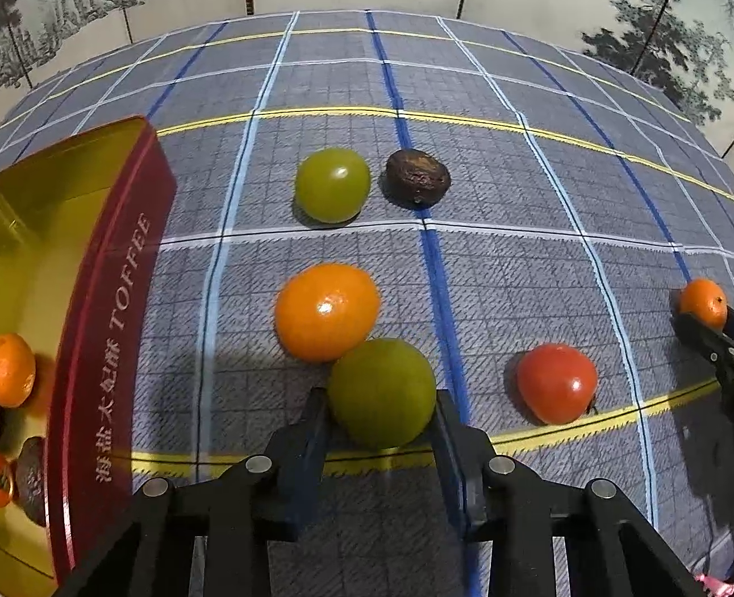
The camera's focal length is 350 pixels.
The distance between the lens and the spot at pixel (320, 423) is 9.4 centimetres.
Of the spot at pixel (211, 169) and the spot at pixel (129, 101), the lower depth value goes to the spot at pixel (211, 169).
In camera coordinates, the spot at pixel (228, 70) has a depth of 26.4 centimetres.
